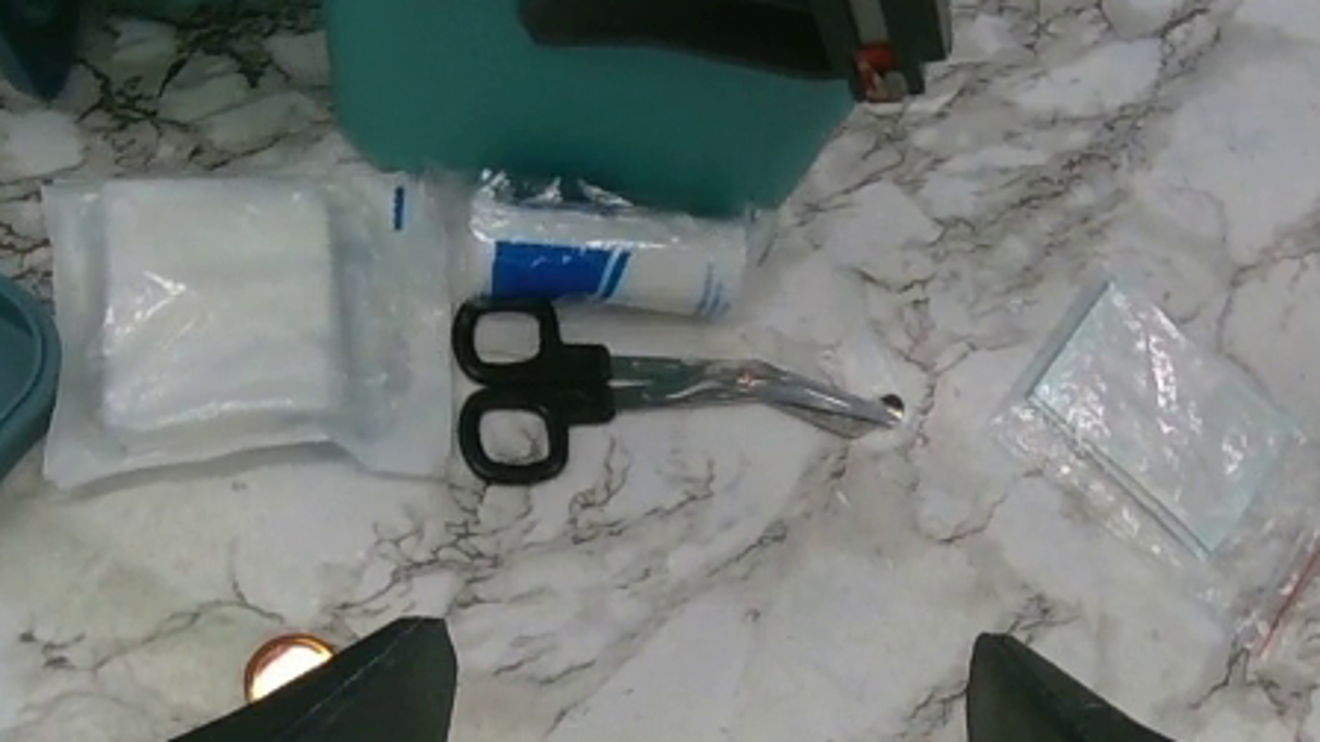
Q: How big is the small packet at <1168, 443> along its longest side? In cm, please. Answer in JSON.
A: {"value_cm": 12.9}
